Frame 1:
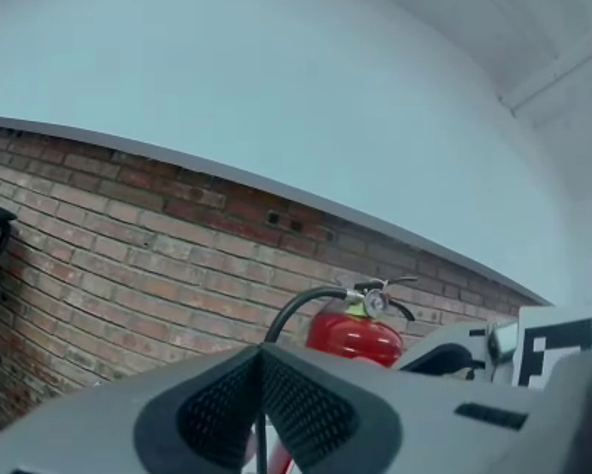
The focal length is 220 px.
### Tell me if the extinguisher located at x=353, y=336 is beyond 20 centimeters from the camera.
yes

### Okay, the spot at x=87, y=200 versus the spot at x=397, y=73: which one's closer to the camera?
spot at x=87, y=200

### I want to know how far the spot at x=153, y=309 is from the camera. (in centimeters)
51.5

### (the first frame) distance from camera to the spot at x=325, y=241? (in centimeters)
71.5

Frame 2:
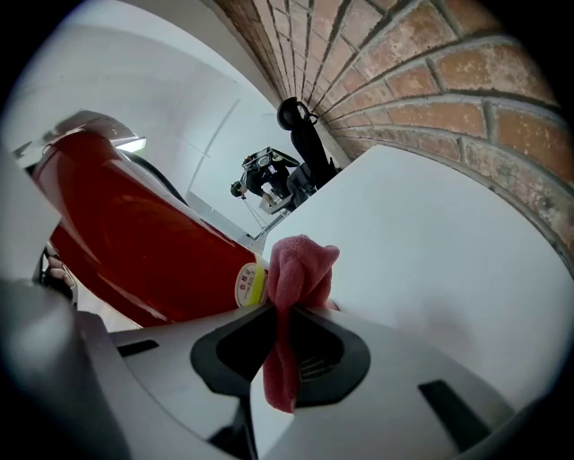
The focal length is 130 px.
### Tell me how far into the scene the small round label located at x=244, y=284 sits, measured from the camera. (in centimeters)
10.1

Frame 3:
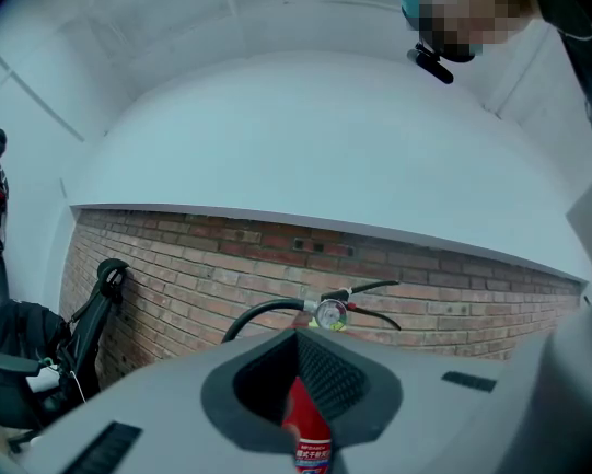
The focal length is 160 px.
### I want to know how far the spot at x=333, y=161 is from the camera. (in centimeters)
56.2

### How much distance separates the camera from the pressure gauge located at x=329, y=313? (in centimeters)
17.6

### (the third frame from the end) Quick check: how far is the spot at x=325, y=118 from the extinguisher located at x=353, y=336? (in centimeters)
60.4

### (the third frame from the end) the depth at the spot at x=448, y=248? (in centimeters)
70.9

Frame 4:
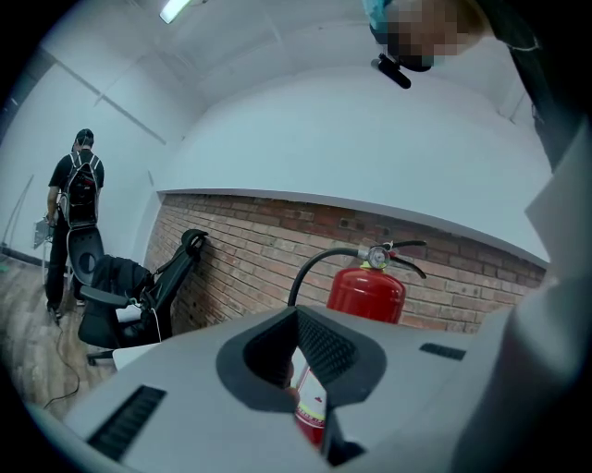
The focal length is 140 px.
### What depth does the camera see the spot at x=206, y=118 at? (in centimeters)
152.8

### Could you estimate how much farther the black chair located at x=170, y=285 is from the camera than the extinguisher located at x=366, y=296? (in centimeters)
38.0

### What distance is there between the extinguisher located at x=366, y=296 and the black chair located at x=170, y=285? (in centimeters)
85.0

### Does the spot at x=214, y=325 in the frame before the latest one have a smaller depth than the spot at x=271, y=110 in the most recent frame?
yes

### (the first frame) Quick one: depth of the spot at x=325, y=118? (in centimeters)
62.7

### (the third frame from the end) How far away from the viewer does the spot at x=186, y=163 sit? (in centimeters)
229.4

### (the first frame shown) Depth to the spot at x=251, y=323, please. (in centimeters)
59.8

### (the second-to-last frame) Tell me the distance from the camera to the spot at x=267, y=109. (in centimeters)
71.3

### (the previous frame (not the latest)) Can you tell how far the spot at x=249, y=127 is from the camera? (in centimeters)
67.4

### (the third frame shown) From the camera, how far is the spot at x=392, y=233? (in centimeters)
49.2

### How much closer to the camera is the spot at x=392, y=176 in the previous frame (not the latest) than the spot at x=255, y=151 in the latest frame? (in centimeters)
26.2

